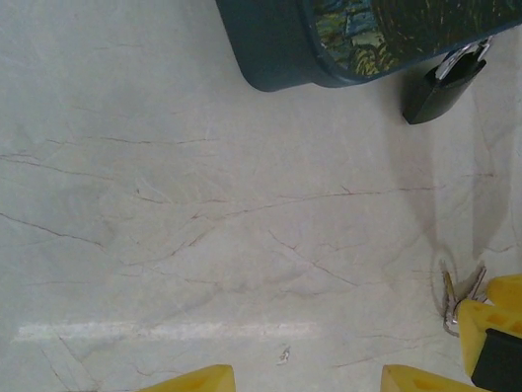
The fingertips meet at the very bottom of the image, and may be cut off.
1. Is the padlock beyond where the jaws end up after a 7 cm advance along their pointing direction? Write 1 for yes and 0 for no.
1
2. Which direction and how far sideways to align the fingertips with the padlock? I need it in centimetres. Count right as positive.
+5.6
